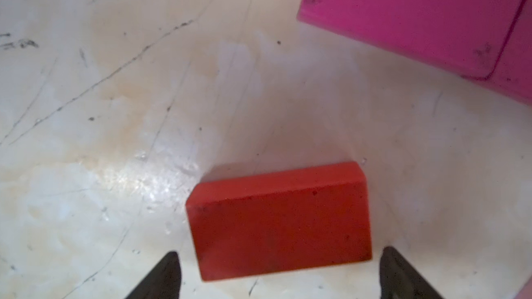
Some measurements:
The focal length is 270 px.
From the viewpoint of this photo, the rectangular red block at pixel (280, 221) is 3.6 inches away.
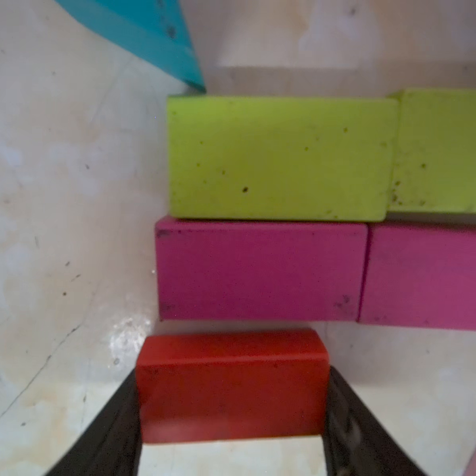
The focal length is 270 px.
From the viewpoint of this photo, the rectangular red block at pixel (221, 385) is 3.4 inches away.
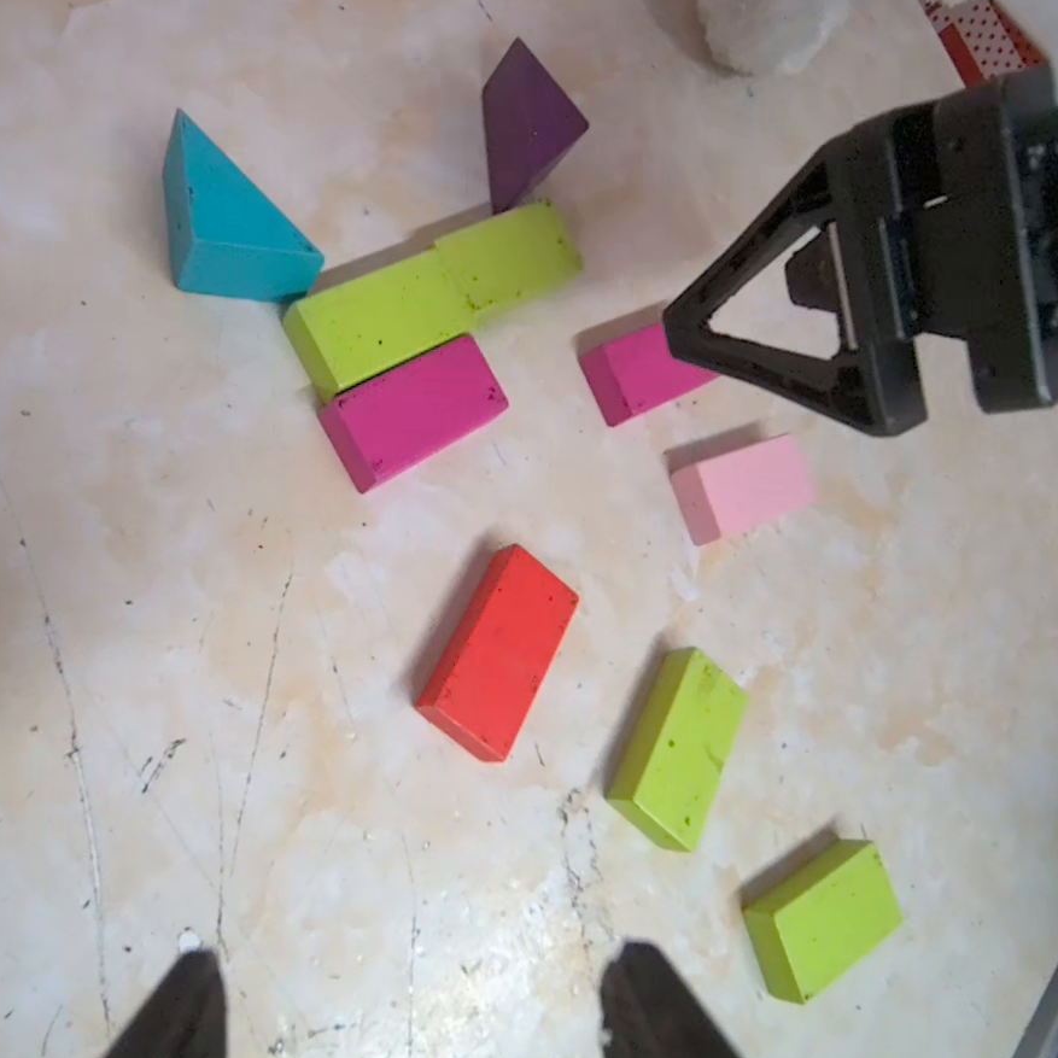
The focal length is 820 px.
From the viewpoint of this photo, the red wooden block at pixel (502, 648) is 10.2 inches away.
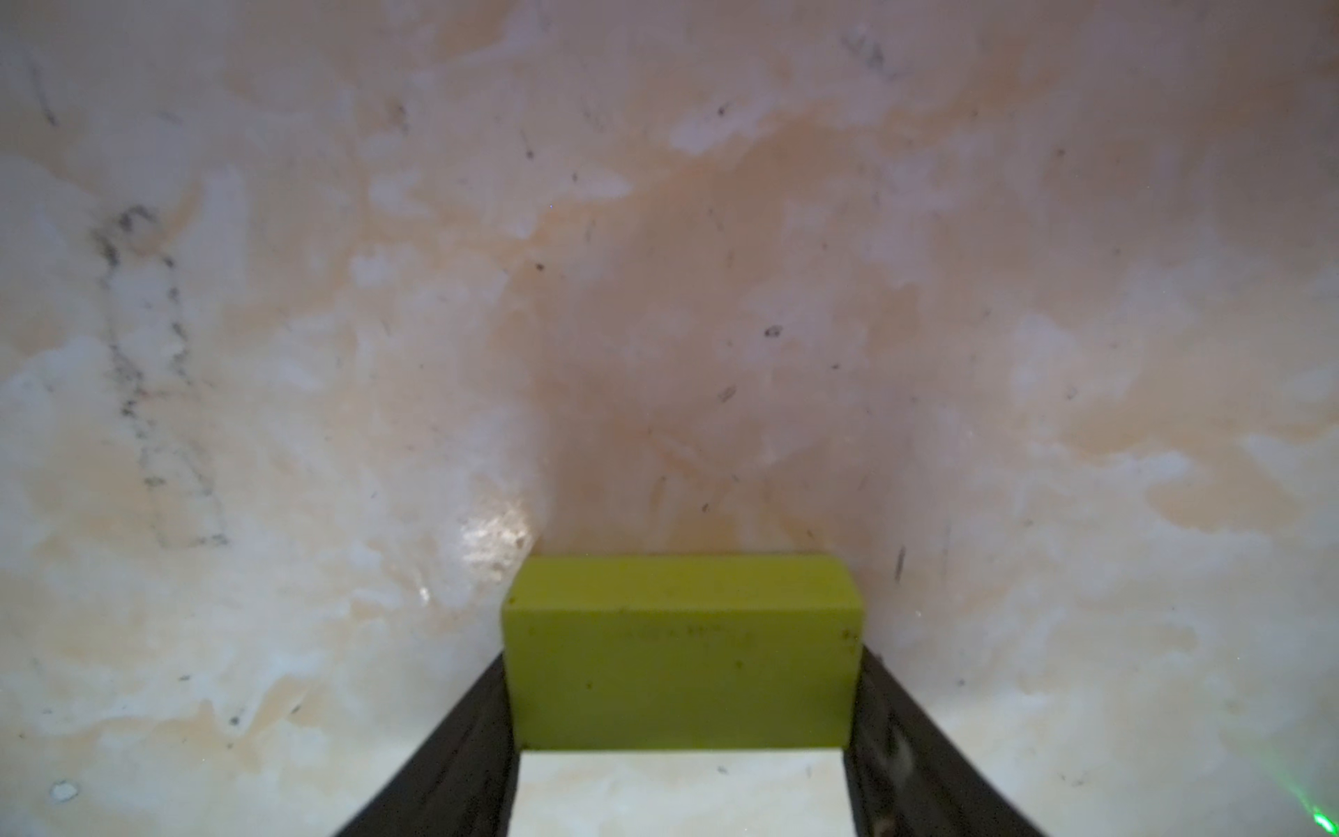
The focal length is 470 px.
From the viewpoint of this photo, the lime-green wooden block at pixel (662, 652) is 3.1 inches away.
